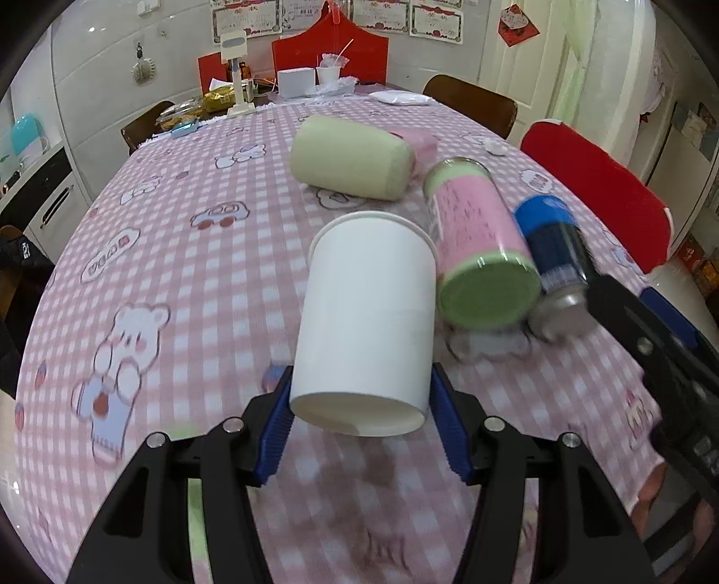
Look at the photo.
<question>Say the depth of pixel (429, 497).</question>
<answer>4.5 in</answer>
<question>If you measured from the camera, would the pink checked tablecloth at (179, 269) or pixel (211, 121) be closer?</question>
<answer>The pink checked tablecloth at (179, 269)</answer>
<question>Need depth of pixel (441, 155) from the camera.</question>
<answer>14.1 in</answer>
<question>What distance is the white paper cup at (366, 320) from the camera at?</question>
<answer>3.7 in</answer>
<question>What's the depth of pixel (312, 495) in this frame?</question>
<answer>4.5 in</answer>
